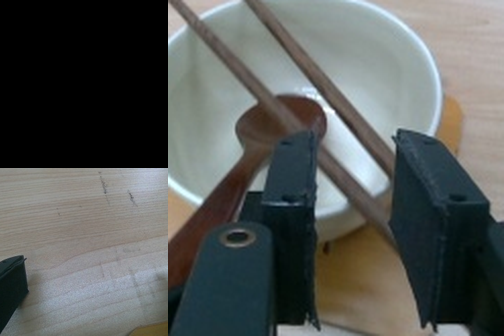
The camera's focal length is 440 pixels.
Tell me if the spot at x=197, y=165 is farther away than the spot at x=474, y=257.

Yes

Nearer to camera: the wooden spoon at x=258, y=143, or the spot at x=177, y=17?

The wooden spoon at x=258, y=143

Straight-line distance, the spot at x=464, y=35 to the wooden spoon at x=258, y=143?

About 18cm

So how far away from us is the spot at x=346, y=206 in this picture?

About 13cm

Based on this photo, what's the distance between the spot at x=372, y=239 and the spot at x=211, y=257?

About 15cm

